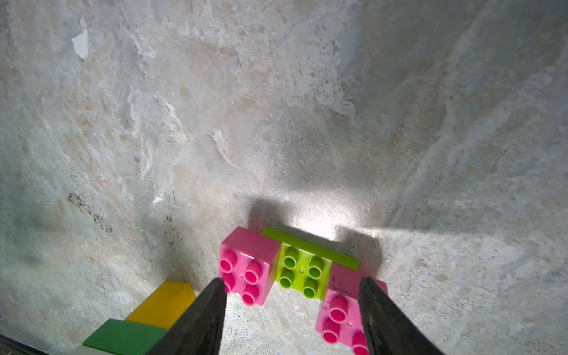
Along the tool axis, the lime oblong brick at <303, 271> sits beyond the tool tip by 2.5 cm.
For the fingers to line up with the lime oblong brick at <303, 271>, the hand should shift 0.8 cm right.
